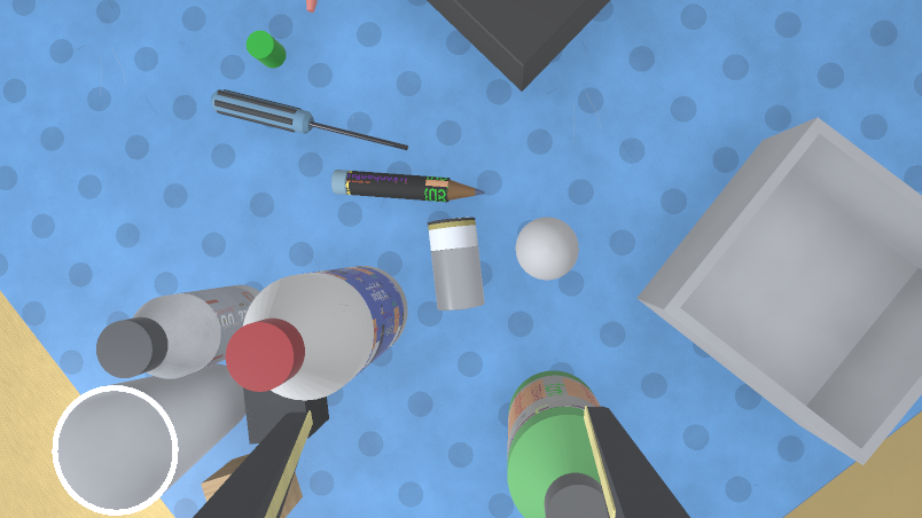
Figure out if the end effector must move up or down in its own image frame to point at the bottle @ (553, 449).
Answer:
down
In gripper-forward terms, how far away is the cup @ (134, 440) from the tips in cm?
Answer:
14.3 cm
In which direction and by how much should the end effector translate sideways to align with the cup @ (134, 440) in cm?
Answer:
left: 21.2 cm
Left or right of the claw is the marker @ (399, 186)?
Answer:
left
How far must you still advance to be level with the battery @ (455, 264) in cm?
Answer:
19.5 cm
